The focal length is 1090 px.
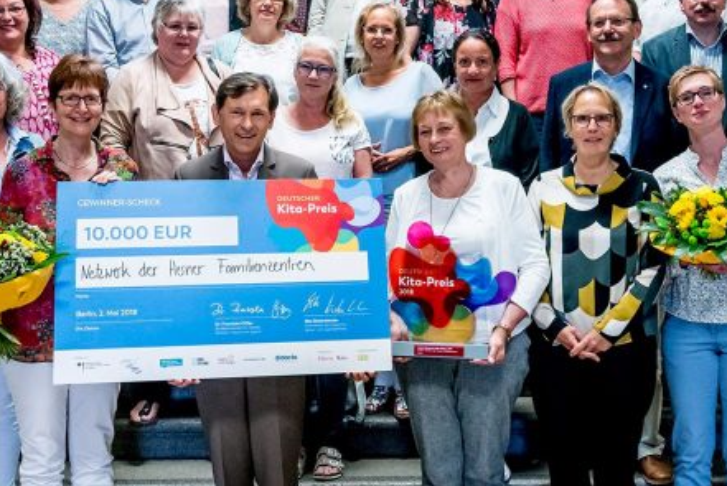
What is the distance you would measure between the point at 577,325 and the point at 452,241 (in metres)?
0.50

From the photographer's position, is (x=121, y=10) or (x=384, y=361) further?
(x=121, y=10)

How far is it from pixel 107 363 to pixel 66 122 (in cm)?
79

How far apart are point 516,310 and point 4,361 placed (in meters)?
1.68

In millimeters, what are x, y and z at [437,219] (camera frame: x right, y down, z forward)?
(242, -76, 3558)

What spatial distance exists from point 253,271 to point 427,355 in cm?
63

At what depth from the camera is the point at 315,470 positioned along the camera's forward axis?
4.27 meters

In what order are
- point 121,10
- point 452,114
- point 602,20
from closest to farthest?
1. point 452,114
2. point 602,20
3. point 121,10

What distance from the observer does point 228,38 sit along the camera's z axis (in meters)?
4.61

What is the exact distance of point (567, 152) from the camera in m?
4.16

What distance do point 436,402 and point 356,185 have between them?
0.76 meters

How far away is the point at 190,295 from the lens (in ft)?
11.6

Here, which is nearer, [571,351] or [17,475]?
[571,351]

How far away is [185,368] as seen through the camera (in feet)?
11.4

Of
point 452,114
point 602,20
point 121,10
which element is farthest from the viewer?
point 121,10

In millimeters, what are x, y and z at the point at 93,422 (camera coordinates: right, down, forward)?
(-878, 582, 3574)

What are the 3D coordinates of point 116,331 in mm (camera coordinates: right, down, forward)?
(-784, 281, 3475)

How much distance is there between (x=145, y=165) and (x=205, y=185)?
76 cm

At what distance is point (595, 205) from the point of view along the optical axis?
358 cm

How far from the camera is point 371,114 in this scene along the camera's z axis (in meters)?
4.33

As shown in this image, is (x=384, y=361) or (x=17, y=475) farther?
(x=17, y=475)

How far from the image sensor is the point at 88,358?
343 centimetres

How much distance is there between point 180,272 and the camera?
3.54 m
